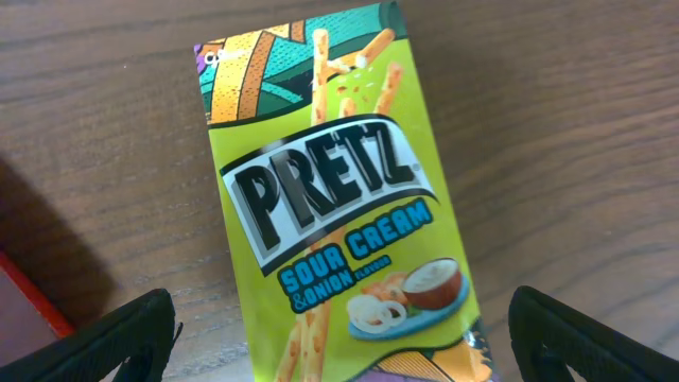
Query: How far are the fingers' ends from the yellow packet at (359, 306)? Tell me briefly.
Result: 1.3 cm.
